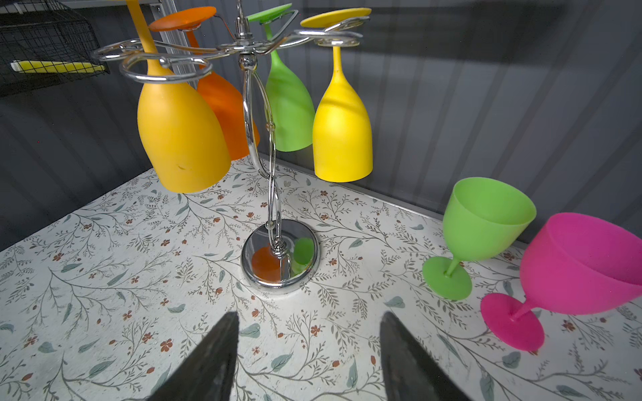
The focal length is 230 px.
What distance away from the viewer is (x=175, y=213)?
1.723 feet

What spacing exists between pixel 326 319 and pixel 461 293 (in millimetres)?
221

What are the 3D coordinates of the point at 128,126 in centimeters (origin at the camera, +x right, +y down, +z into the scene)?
(-50.3, -17.9, 62.6)

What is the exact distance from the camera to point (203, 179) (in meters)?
0.243

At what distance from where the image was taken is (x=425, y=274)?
15.16 inches

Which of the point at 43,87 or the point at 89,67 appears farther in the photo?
the point at 89,67

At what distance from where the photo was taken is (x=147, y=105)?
20.3 centimetres

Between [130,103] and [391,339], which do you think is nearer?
[391,339]

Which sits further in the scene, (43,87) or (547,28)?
(43,87)

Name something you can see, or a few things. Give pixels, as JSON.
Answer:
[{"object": "tall chrome wire rack", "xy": [279, 256]}]

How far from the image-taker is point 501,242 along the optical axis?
26.0cm

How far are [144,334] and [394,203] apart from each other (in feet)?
1.685

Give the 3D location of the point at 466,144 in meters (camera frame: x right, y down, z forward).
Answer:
(0.285, -0.087, 0.408)

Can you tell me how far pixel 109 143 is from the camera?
0.601 meters

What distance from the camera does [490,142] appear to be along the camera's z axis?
0.385 metres

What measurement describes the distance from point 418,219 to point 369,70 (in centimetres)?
29.9

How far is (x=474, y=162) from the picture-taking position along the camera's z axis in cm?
41.6

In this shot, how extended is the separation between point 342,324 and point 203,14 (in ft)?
1.356
